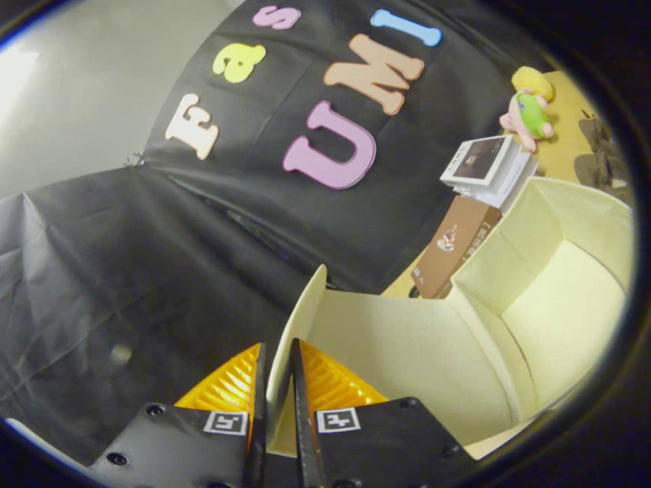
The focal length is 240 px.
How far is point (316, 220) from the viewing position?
98.9 centimetres

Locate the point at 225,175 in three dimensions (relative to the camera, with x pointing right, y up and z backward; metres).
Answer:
(-0.420, 0.346, -0.954)

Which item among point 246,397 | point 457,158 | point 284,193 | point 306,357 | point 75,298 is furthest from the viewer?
point 284,193

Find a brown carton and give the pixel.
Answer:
(455, 247)

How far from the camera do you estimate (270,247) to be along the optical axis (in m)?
1.026

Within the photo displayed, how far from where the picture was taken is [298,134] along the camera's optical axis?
2.784 ft

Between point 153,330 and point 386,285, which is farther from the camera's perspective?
point 386,285

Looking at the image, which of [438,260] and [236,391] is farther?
[438,260]

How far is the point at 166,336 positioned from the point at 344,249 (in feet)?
2.497

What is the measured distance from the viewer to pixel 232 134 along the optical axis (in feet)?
2.857

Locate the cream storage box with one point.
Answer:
[559, 300]

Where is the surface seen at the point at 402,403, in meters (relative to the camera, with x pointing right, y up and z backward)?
(0.032, -0.066, -0.068)

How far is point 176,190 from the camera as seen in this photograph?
3.160 ft

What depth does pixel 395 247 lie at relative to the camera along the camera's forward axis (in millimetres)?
990

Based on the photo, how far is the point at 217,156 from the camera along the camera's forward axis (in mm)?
920

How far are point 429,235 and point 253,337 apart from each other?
2.614ft

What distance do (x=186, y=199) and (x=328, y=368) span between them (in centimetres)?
110.1

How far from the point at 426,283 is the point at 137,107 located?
1479 mm

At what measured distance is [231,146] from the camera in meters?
0.894
